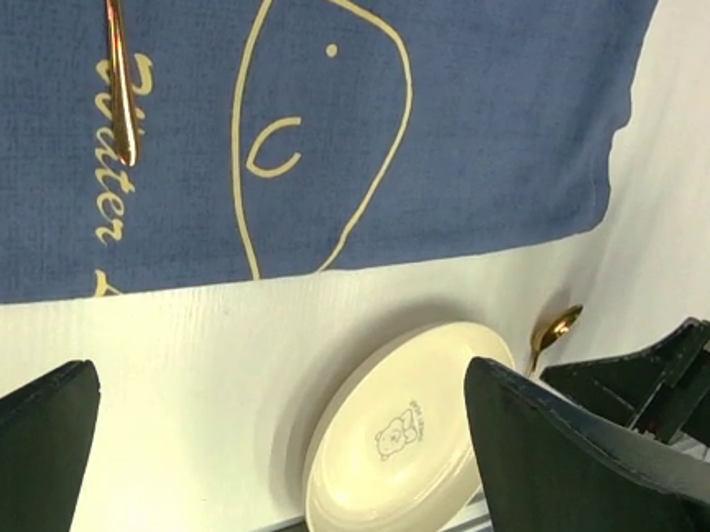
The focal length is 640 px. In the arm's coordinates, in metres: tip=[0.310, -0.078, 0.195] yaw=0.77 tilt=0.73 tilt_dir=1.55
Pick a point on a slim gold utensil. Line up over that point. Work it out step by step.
Slim gold utensil: at (122, 107)
Going straight down, the gripper lands at: (73, 211)
Error right in the image ≈ 0.028 m
Error up in the image ≈ 0.043 m
Image right, in the arm's axes = (cos(yaw), sin(yaw)) = (cos(0.77), sin(0.77)) = (0.718, 0.696)
Image up, in the arm's axes = (-sin(yaw), cos(yaw)) = (-0.696, 0.718)
Move = error right · image right + error up · image up = 0.028 · (0.718, 0.696) + 0.043 · (-0.696, 0.718) = (-0.010, 0.050) m
New position = tip + move = (0.310, -0.078) + (-0.010, 0.050) = (0.300, -0.028) m
Length of the move = √((-0.010)² + 0.050²) = 0.051 m
Lined up to begin with (within 0.02 m)? 0.051 ≥ 0.02, so no
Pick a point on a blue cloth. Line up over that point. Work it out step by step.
Blue cloth: at (382, 79)
Going straight down, the gripper lands at: (73, 211)
Error right in the image ≈ 0.175 m
Error up in the image ≈ 0.049 m
Image right, in the arm's axes = (cos(yaw), sin(yaw)) = (cos(0.77), sin(0.77)) = (0.718, 0.696)
Image up, in the arm's axes = (-sin(yaw), cos(yaw)) = (-0.696, 0.718)
Move = error right · image right + error up · image up = 0.175 · (0.718, 0.696) + 0.049 · (-0.696, 0.718) = (0.092, 0.157) m
New position = tip + move = (0.310, -0.078) + (0.092, 0.157) = (0.402, 0.079) m
Length of the move = √(0.092² + 0.157²) = 0.182 m
Lined up to begin with (within 0.02 m)? 0.182 ≥ 0.02, so no
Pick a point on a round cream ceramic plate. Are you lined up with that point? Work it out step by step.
Round cream ceramic plate: at (388, 476)
Going straight down, the gripper lands at: (73, 211)
Error right in the image ≈ 0.210 m
Error up in the image ≈ -0.243 m
Image right, in the arm's axes = (cos(yaw), sin(yaw)) = (cos(0.77), sin(0.77)) = (0.718, 0.696)
Image up, in the arm's axes = (-sin(yaw), cos(yaw)) = (-0.696, 0.718)
Move = error right · image right + error up · image up = 0.210 · (0.718, 0.696) + (-0.243) · (-0.696, 0.718) = (0.320, -0.028) m
New position = tip + move = (0.310, -0.078) + (0.320, -0.028) = (0.630, -0.106) m
Length of the move = √(0.320² + (-0.028)²) = 0.321 m
Lined up (within 0.02 m)? 0.321 ≥ 0.02, so no
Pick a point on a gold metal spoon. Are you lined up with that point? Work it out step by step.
Gold metal spoon: at (553, 329)
Going straight down, the gripper lands at: (73, 211)
Error right in the image ≈ 0.374 m
Error up in the image ≈ -0.158 m
Image right, in the arm's axes = (cos(yaw), sin(yaw)) = (cos(0.77), sin(0.77)) = (0.718, 0.696)
Image up, in the arm's axes = (-sin(yaw), cos(yaw)) = (-0.696, 0.718)
Move = error right · image right + error up · image up = 0.374 · (0.718, 0.696) + (-0.158) · (-0.696, 0.718) = (0.379, 0.147) m
New position = tip + move = (0.310, -0.078) + (0.379, 0.147) = (0.689, 0.069) m
Length of the move = √(0.379² + 0.147²) = 0.407 m
Lined up (within 0.02 m)? 0.407 ≥ 0.02, so no
